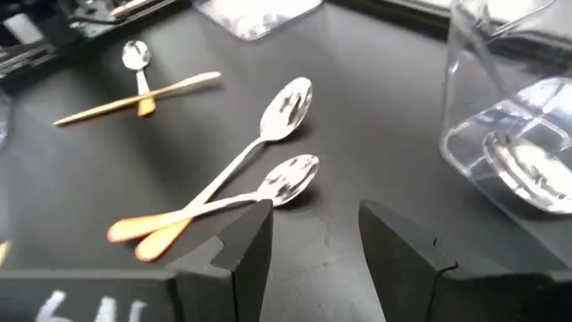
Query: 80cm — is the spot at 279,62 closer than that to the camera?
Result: yep
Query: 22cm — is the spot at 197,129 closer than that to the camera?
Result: nope
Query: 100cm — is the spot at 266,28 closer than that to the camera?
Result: yep
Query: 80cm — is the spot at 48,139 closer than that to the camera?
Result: yep
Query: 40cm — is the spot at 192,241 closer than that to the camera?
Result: yep
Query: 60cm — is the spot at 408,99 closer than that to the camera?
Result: yep
